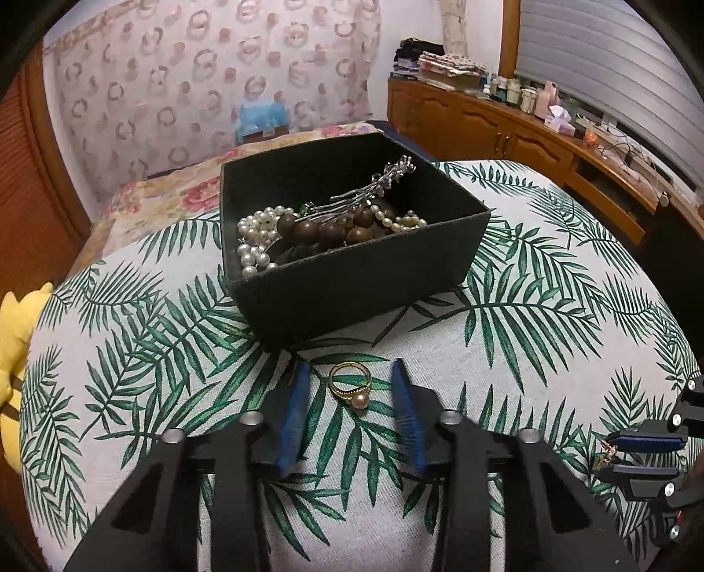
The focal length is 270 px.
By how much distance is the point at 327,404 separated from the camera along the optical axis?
121mm

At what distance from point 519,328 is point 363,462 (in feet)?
0.39

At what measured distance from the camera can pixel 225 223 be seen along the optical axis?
0.403 ft

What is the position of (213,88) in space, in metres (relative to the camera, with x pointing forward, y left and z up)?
(1.180, 0.903, 1.377)

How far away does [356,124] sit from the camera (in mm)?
1194

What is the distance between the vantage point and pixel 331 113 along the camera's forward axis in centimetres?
163.5

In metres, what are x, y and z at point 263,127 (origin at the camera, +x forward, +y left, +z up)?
(1.453, 0.582, 1.131)

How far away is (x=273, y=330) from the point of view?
0.12 m

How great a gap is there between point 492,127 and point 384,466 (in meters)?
1.52

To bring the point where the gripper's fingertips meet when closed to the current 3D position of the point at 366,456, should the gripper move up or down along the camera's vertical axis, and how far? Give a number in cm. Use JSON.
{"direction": "down", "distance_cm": 3.5}

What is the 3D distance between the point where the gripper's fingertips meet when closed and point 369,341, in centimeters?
2.0

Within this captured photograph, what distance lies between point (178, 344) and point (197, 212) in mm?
796

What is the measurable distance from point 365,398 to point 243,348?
0.07m

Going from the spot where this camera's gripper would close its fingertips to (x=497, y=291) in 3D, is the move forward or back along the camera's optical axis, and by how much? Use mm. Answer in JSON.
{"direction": "forward", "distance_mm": 32}

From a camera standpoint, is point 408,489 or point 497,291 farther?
point 497,291

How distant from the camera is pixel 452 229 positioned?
0.381 ft

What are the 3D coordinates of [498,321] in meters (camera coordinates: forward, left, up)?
(0.148, -0.090, -0.013)

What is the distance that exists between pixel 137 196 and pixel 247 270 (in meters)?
1.20

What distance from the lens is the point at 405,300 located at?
149mm

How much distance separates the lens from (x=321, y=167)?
0.628ft

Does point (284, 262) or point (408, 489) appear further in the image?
point (284, 262)

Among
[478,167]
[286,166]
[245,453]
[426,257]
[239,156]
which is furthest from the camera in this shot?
[239,156]

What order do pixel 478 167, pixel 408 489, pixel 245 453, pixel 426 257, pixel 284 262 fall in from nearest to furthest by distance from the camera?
pixel 245 453, pixel 408 489, pixel 426 257, pixel 284 262, pixel 478 167

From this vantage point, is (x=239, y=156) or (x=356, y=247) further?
(x=239, y=156)

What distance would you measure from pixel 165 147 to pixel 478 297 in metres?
2.06

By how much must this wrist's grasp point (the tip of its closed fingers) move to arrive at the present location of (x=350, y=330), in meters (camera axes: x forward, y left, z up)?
(0.016, 0.001, 0.018)

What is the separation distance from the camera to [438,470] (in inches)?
2.45
